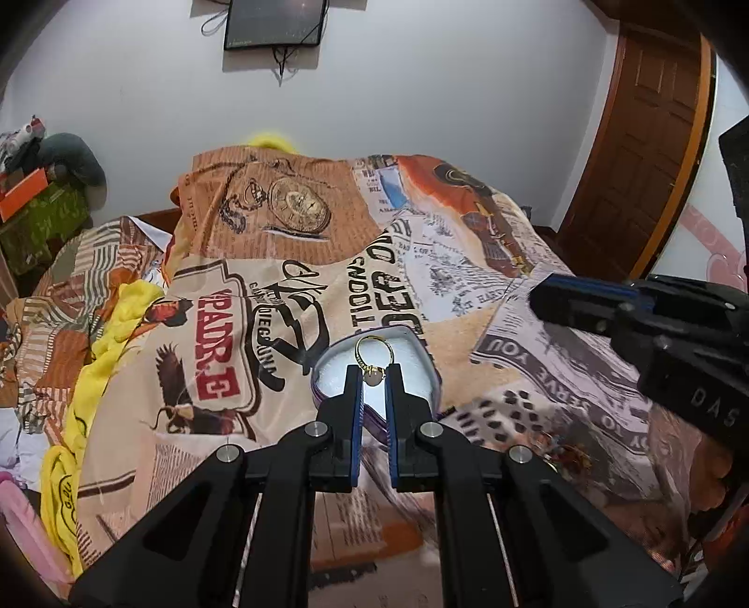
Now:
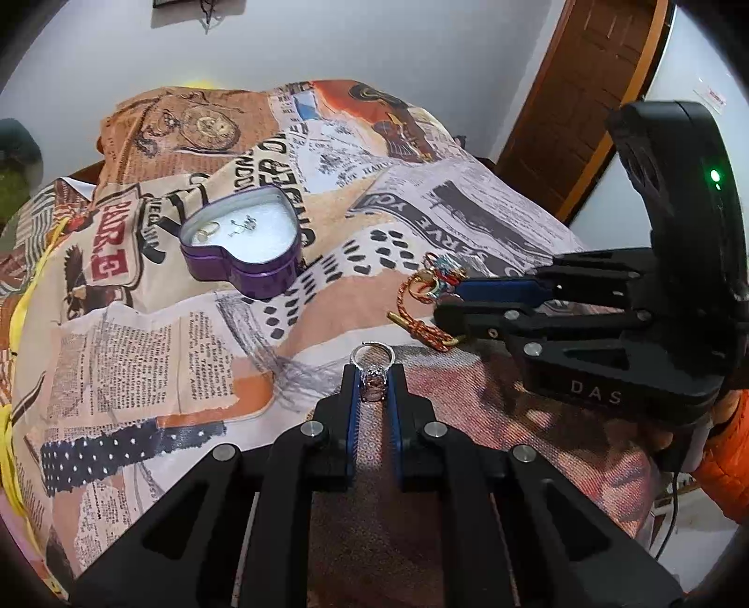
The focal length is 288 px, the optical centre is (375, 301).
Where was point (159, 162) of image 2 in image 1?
[248, 240]
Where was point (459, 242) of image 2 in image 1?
[569, 391]
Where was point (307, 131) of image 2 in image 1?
[410, 232]
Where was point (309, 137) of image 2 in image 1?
[413, 240]
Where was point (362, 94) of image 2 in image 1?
[448, 177]
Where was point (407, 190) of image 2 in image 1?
[525, 332]
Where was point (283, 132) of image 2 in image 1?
[388, 233]
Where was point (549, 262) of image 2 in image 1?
[630, 396]
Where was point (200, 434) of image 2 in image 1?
[353, 572]
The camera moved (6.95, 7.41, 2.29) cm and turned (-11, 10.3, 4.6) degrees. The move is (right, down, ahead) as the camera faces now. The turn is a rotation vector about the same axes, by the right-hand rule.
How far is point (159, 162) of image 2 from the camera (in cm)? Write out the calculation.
Match in image 1: (248, 240)
Lens distortion: too large to triangulate
Depth ~ 32.7 cm
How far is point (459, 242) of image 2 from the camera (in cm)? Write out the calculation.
Match in image 1: (569, 391)
Lens distortion: too large to triangulate
Depth ~ 22.5 cm
